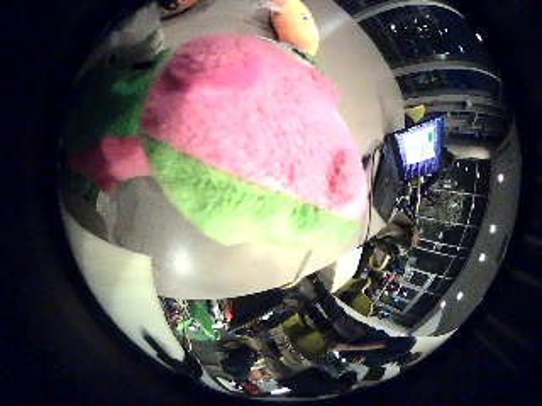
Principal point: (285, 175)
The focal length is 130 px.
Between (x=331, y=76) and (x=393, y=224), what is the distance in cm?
149.6

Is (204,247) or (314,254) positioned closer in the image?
(204,247)

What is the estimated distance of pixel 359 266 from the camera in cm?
176.8

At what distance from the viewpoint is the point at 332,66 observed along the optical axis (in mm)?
212

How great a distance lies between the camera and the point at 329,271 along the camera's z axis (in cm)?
103.3

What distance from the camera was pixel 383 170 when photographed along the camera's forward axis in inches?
13.54

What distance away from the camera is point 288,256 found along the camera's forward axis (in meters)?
0.183

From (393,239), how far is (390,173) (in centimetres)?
121.4

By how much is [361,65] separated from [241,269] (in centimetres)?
58.9

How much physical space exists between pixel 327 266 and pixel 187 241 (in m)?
1.404

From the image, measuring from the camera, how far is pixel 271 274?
0.168 m

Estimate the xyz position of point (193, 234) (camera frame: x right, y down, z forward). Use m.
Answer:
(-0.103, 0.072, 0.110)

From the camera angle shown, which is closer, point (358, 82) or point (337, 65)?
point (337, 65)

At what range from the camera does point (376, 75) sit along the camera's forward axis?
36.7 centimetres

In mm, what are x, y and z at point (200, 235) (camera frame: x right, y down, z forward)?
(-97, 75, 114)

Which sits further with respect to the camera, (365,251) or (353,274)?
(365,251)

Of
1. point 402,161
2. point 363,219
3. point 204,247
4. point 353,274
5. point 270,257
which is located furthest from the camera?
point 353,274

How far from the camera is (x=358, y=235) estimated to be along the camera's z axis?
318mm

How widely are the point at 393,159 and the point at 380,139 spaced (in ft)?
0.484

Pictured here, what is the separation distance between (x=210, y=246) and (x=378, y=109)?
0.553 m

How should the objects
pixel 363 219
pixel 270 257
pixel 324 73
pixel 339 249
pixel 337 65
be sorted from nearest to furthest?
pixel 270 257 → pixel 324 73 → pixel 337 65 → pixel 339 249 → pixel 363 219

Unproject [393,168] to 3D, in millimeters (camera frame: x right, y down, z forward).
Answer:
(433, -6, 419)

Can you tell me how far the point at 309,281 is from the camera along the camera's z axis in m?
1.219
